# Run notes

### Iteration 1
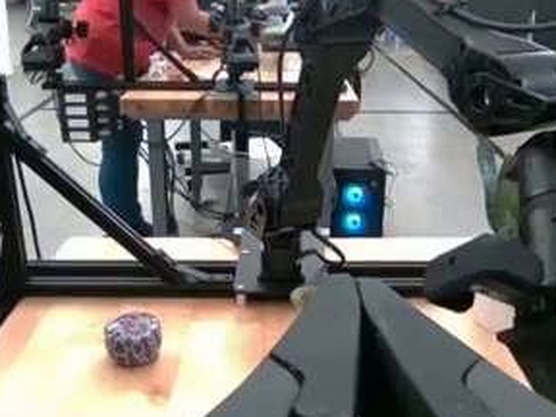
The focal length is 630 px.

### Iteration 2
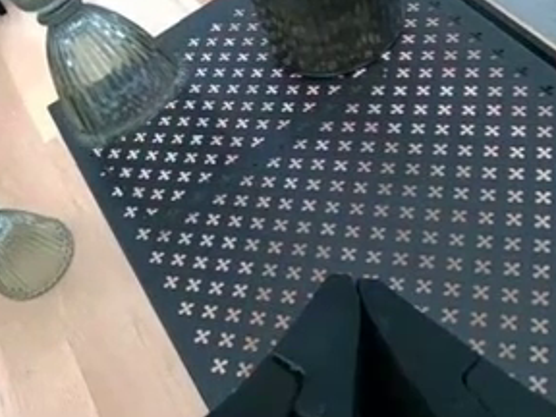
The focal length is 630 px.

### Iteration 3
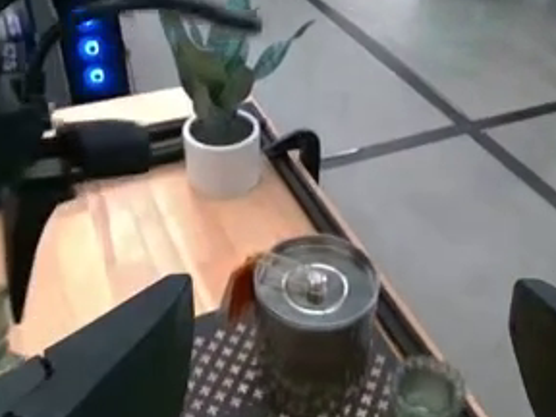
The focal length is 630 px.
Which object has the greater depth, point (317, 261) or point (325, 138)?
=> point (325, 138)
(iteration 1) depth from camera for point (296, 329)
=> about 8.3 cm
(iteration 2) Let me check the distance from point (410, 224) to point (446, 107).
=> about 6.5 cm
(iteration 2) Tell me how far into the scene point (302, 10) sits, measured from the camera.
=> about 28.4 cm
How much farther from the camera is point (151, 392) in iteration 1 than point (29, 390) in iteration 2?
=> 22.9 cm
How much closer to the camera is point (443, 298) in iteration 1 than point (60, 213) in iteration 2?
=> 14.5 cm
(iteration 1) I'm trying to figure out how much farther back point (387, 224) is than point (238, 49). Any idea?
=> about 109.9 cm
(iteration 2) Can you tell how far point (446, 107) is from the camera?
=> about 29.7 cm
